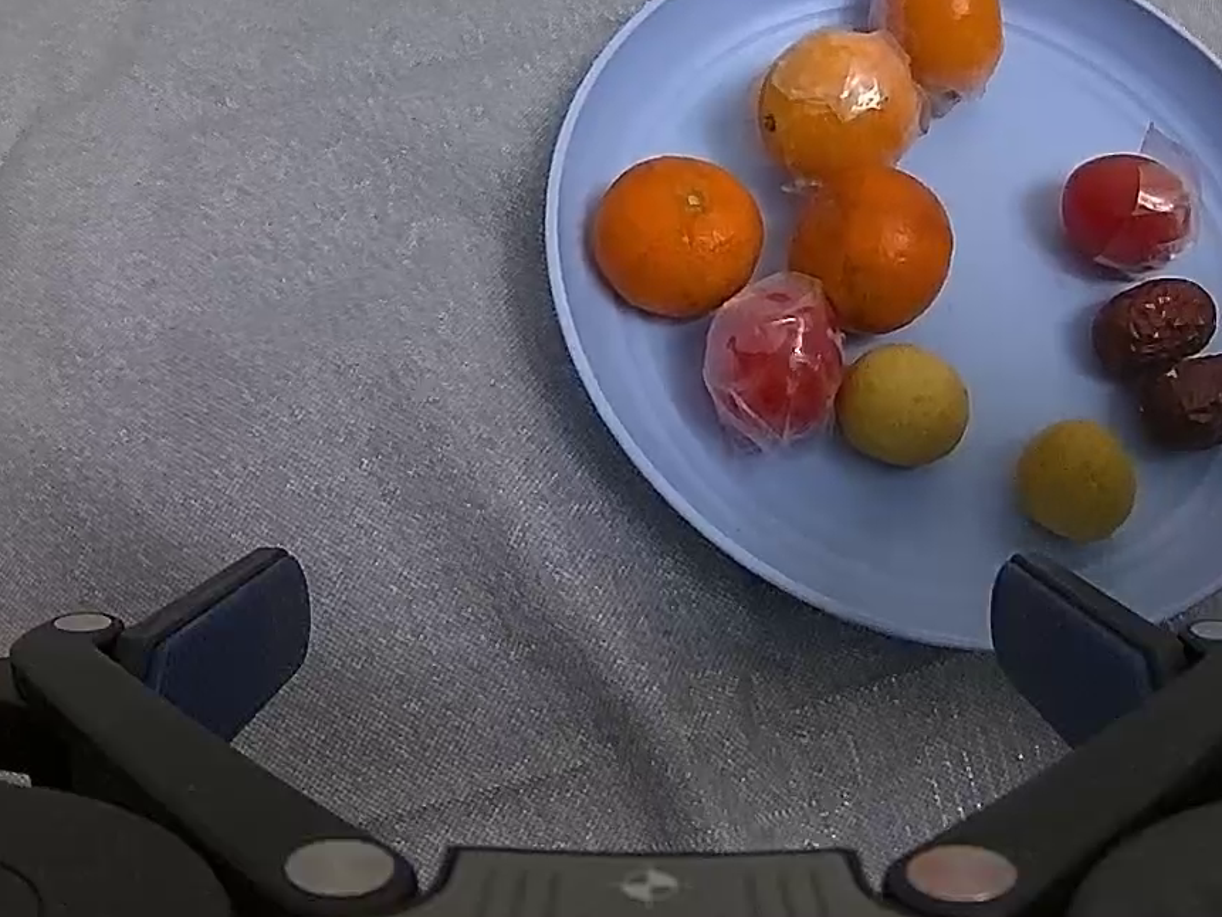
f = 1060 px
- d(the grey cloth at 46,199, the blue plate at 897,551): 0.239 m
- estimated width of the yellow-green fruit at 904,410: 0.029 m
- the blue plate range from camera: 0.217 m
